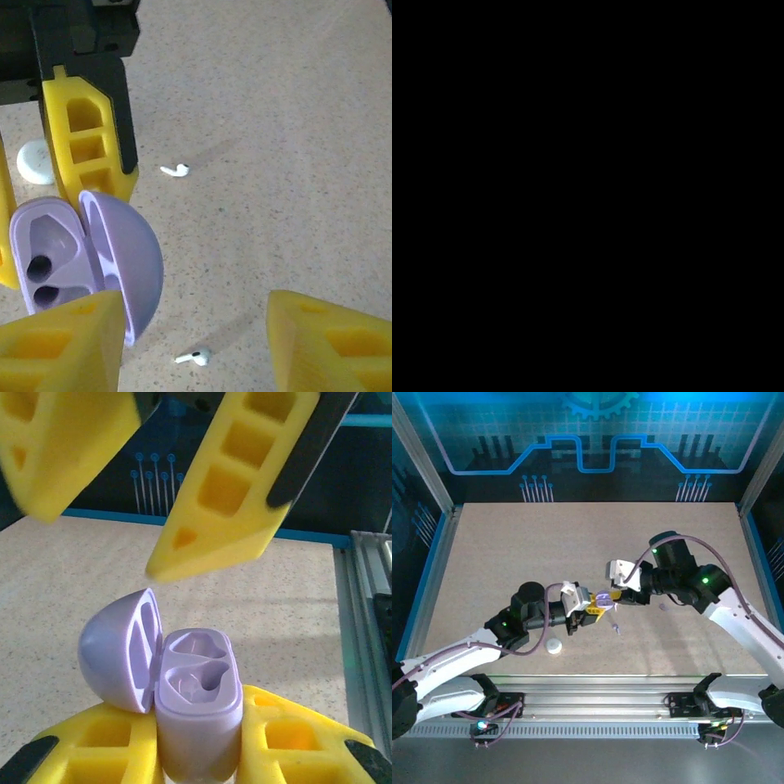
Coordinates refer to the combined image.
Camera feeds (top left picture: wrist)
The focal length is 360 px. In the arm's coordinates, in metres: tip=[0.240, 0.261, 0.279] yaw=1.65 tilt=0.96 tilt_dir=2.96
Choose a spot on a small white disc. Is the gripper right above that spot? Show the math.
Small white disc: at (36, 159)
Going straight down, the gripper lands at: (95, 337)
Error right in the image ~ -0.075 m
Error up in the image ~ 0.159 m
Image right, in the arm's axes = (cos(yaw), sin(yaw)) = (cos(1.65), sin(1.65)) = (-0.079, 0.997)
Image up, in the arm's axes = (-sin(yaw), cos(yaw)) = (-0.997, -0.079)
Move = error right * image right + error up * image up = -0.075 * (-0.079, 0.997) + 0.159 * (-0.997, -0.079) = (-0.153, -0.087) m
Target = tip + move = (0.240, 0.261) + (-0.153, -0.087) = (0.087, 0.174) m
Length of the move = sqrt((-0.153)**2 + (-0.087)**2) = 0.176 m
Lined up (within 0.02 m)? 0.176 >= 0.02, so no
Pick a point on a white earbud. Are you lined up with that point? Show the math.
White earbud: at (177, 172)
Going straight down, the gripper lands at: (95, 337)
Error right in the image ~ 0.073 m
Error up in the image ~ 0.173 m
Image right, in the arm's axes = (cos(yaw), sin(yaw)) = (cos(1.65), sin(1.65)) = (-0.079, 0.997)
Image up, in the arm's axes = (-sin(yaw), cos(yaw)) = (-0.997, -0.079)
Move = error right * image right + error up * image up = 0.073 * (-0.079, 0.997) + 0.173 * (-0.997, -0.079) = (-0.178, 0.059) m
Target = tip + move = (0.240, 0.261) + (-0.178, 0.059) = (0.062, 0.320) m
Length of the move = sqrt((-0.178)**2 + 0.059**2) = 0.188 m
Lined up (within 0.02 m)? 0.188 >= 0.02, so no
